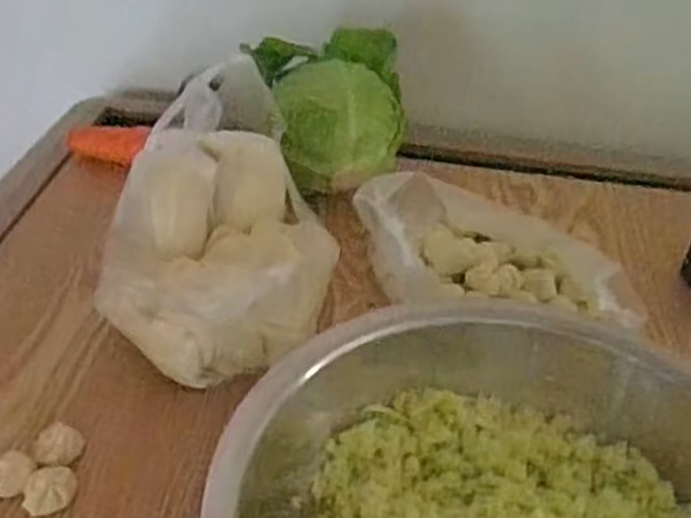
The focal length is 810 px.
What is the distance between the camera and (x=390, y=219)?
1.896 ft

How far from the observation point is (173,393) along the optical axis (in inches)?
23.29

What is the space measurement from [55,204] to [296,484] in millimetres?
413

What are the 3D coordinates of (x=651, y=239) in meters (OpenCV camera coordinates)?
(0.304, -0.020, 0.790)

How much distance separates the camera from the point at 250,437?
1.496 feet

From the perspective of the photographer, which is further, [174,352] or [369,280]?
[369,280]

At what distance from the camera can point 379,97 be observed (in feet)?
2.50

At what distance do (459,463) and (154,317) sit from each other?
0.778ft

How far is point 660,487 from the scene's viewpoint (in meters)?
0.50

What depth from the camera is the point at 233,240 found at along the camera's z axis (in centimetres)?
64.8

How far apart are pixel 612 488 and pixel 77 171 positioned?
58.3cm

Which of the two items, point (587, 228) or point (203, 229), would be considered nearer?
point (203, 229)

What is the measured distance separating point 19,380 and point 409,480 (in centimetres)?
29.6

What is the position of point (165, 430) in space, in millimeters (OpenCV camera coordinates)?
(-125, 120, 570)

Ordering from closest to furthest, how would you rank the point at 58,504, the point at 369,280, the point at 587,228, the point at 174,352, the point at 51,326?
the point at 58,504
the point at 174,352
the point at 51,326
the point at 369,280
the point at 587,228

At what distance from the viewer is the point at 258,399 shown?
0.47 meters

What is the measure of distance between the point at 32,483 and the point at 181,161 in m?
0.26

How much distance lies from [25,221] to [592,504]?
55.5cm

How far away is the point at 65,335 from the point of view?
25.15 inches

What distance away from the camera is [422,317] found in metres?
0.53

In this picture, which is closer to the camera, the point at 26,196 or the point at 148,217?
the point at 148,217

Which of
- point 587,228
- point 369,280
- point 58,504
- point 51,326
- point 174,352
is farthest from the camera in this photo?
point 587,228

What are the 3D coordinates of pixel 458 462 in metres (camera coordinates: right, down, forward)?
(0.073, 0.131, 0.516)
